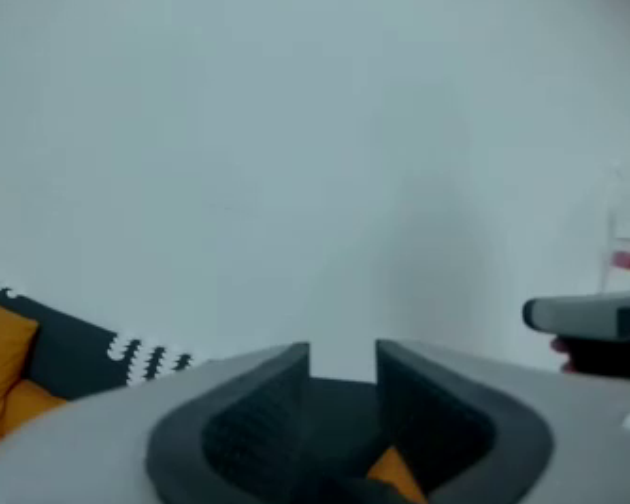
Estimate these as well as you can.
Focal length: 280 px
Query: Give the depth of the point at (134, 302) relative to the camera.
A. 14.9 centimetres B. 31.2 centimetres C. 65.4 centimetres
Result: C
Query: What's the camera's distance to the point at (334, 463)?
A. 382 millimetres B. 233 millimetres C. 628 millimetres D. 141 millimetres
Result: C
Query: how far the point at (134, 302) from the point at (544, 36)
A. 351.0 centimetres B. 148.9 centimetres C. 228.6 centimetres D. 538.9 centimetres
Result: B
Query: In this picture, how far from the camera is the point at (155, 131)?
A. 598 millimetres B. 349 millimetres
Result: A
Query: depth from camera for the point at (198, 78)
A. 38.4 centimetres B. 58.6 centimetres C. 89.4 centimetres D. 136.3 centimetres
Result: B
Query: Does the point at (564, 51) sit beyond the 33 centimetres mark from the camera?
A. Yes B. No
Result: A
